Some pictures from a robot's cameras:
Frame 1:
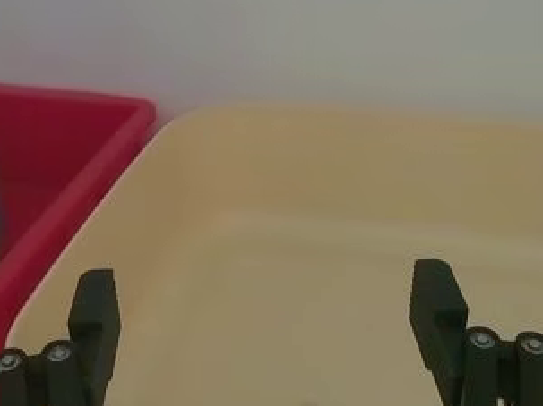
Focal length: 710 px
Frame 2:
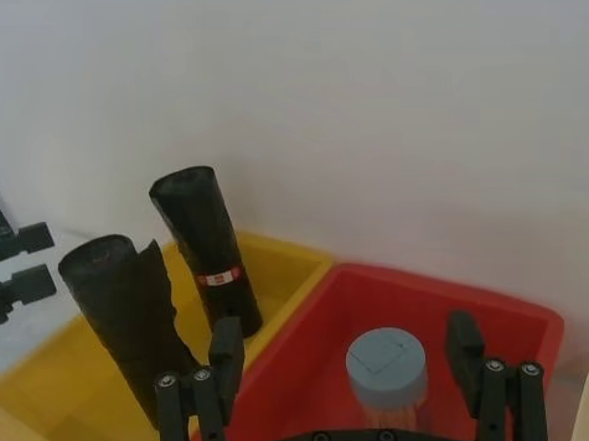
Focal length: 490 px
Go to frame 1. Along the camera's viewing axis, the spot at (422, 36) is 372 millimeters out.
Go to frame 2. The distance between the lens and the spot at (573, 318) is 323 millimeters.
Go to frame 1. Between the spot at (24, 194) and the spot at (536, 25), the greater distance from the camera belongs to the spot at (24, 194).
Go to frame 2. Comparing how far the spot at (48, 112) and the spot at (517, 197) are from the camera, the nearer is the spot at (517, 197).
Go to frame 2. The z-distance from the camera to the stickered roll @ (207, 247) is 393 millimeters.
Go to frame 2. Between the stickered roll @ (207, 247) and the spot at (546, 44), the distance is 273 millimeters.
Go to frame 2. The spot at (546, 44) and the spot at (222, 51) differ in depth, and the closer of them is the spot at (546, 44).
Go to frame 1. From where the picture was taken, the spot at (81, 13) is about 417 millimeters away.
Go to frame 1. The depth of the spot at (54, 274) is 262 millimeters.
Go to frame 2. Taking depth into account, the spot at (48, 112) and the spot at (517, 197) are 493 millimeters apart.
